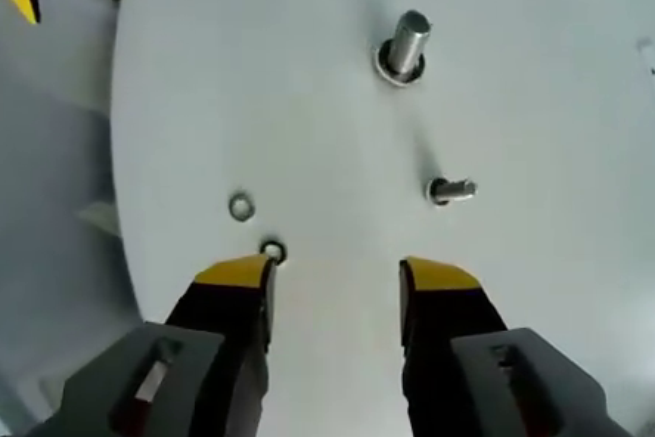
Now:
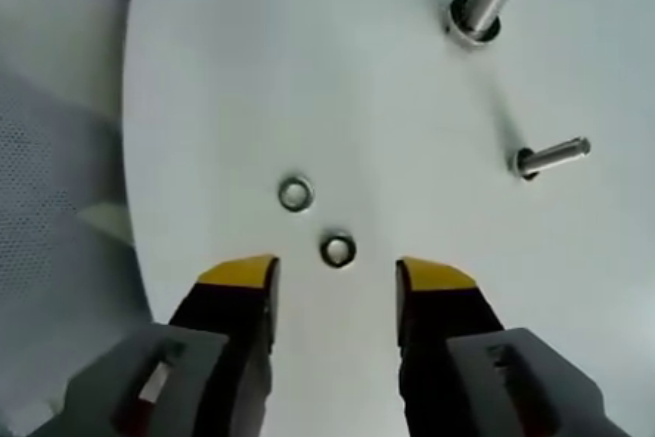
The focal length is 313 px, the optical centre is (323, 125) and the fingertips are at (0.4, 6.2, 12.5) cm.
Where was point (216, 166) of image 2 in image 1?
[182, 180]
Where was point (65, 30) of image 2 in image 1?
[61, 59]
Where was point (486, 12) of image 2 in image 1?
[406, 58]
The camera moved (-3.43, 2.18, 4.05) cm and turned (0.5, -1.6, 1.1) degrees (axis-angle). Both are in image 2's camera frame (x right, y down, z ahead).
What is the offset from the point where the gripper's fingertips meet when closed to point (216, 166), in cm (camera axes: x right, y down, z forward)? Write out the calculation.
Match in image 1: (182, 180)
Lens distortion: too large to triangulate
Depth ≈ 17.2 cm
Right of the camera ≈ -6.2 cm
Down from the camera ≈ 2.3 cm
From the fingertips = (right, down, depth) - fingertips = (-6.2, 2.3, 17.2) - (0.4, 6.2, 12.5) = (-6.6, -3.9, 4.7) cm
Between the fingers? no
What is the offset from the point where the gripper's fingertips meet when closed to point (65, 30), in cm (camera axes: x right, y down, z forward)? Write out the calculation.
Match in image 1: (61, 59)
Lens distortion: too large to triangulate
Depth ≈ 18.6 cm
Right of the camera ≈ -21.5 cm
Down from the camera ≈ -8.0 cm
From the fingertips = (right, down, depth) - fingertips = (-21.5, -8.0, 18.6) - (0.4, 6.2, 12.5) = (-21.9, -14.2, 6.1) cm
Between the fingers? no
